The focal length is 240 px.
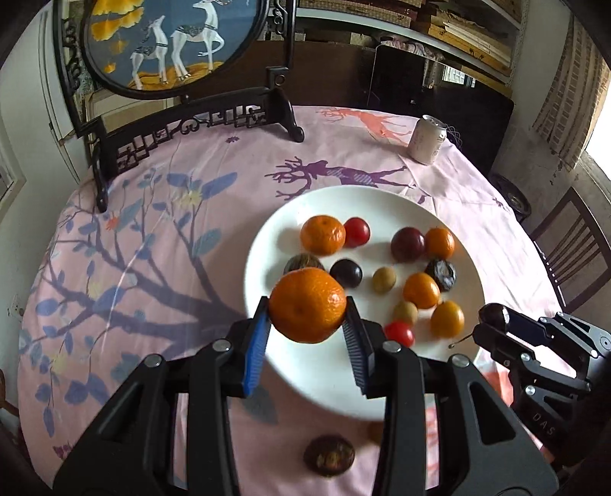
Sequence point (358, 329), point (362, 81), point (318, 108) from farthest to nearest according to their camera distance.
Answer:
point (362, 81) → point (318, 108) → point (358, 329)

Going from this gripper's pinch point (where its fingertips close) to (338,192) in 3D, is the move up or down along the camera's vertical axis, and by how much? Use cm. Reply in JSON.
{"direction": "up", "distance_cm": 9.5}

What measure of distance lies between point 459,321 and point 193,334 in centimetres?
25.4

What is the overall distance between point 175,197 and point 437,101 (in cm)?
250.5

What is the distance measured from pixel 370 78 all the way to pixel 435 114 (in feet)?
4.787

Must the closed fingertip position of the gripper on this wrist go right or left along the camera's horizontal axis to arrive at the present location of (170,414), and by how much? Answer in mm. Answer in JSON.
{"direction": "left", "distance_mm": 43}

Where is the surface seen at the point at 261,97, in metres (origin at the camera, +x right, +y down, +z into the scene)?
(-0.084, -0.273, 0.378)

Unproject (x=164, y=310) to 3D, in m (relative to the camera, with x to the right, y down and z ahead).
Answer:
(-0.143, 0.070, 0.201)

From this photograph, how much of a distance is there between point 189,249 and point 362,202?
21.7 cm

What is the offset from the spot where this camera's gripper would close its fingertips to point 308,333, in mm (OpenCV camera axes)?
(2, 9, -24)

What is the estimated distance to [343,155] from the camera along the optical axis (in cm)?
39.2

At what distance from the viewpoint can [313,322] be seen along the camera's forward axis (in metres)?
0.104

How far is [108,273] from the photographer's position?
0.215m

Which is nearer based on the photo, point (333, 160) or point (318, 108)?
point (333, 160)

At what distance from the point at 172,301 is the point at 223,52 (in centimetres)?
38.1

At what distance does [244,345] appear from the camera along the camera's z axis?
7.6 centimetres

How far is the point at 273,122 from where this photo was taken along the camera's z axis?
43.6 cm

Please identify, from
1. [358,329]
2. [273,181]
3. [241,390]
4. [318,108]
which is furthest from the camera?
[318,108]

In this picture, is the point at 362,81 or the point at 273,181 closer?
the point at 273,181

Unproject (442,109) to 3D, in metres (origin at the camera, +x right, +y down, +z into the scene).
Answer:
(1.311, -1.271, 1.707)

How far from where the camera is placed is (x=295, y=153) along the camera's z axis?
1.240ft

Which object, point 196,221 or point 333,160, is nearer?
point 196,221

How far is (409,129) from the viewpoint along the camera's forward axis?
515 millimetres

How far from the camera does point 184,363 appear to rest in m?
0.070

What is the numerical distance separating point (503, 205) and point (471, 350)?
354 millimetres

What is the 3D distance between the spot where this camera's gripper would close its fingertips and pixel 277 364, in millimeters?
62

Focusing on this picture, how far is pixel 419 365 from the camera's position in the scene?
62 mm
